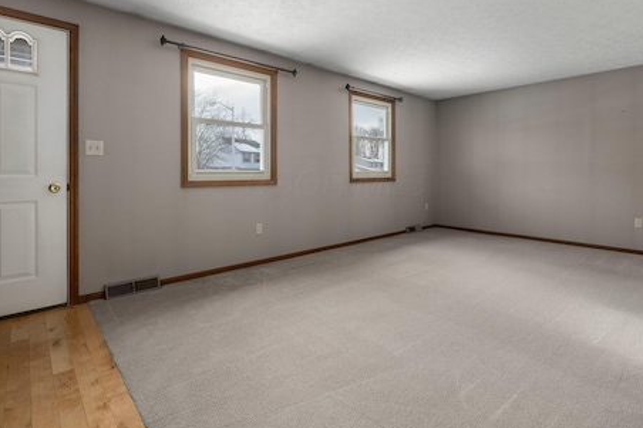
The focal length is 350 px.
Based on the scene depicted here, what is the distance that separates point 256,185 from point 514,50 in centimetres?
330

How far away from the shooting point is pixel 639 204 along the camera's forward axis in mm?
4342

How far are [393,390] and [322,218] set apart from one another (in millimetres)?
3127

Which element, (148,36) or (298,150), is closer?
(148,36)

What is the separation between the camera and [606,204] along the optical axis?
15.1 feet

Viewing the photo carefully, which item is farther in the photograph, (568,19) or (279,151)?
(279,151)

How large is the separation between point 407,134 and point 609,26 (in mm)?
3172

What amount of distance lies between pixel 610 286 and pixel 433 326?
206 cm

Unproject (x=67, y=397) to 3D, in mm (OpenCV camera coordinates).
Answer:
(-1197, 856, 1822)

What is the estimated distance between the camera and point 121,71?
120 inches

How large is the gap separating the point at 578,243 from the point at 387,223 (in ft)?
8.91

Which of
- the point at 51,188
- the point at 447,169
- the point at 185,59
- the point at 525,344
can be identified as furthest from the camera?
the point at 447,169

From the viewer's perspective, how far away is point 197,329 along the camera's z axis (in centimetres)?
250

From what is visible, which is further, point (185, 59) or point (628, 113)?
point (628, 113)

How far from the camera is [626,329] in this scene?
2351 millimetres

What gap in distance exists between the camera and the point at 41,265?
285cm

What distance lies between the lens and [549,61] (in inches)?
161

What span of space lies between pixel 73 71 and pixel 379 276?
3.21 meters

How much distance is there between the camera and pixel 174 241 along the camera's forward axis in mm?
3494

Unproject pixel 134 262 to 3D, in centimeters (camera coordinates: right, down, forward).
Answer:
(-165, 41, 327)

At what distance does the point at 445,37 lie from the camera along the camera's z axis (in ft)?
11.2

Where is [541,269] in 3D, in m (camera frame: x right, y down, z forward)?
(2.39, 0.58, 3.79)

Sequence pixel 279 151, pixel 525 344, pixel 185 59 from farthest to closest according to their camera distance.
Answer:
1. pixel 279 151
2. pixel 185 59
3. pixel 525 344
